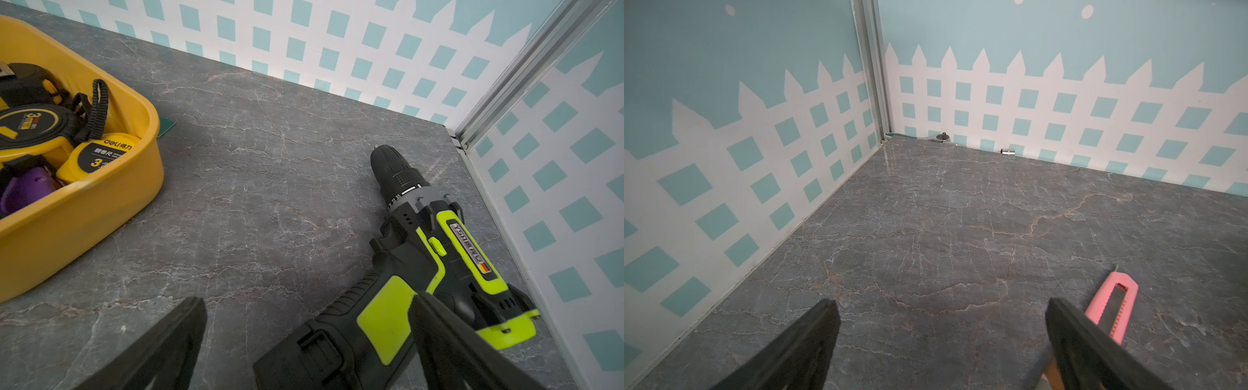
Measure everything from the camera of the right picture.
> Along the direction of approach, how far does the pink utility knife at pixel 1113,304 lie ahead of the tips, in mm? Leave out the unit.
73
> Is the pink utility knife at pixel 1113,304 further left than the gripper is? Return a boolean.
false
